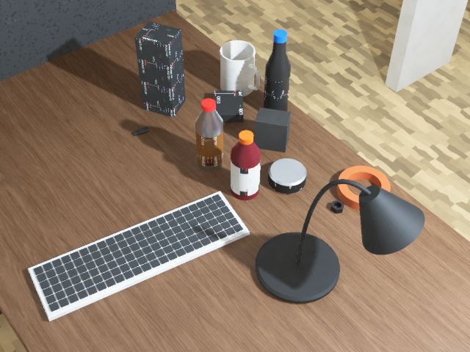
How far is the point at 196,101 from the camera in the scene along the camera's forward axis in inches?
67.58

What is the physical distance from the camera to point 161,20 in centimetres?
196.1

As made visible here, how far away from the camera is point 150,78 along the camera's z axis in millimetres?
1609

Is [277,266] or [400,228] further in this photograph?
[277,266]

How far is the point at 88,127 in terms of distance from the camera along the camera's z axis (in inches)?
64.82

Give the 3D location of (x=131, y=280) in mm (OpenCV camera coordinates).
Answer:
(-202, 205, 1326)

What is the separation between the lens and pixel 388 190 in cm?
148.0

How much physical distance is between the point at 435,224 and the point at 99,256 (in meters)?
0.707

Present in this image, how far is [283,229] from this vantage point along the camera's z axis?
4.701ft

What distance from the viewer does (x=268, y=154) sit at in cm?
158.8

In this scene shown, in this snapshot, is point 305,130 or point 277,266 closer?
point 277,266

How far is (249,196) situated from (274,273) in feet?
0.704

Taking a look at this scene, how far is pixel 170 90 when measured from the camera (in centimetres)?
161.1

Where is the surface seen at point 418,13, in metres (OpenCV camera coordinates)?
(0.777, -0.687, 2.858)

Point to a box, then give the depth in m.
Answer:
(229,105), 1.664 m

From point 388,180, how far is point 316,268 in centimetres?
29.3

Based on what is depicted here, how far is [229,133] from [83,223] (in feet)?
1.371

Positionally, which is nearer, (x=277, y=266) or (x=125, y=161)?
(x=277, y=266)
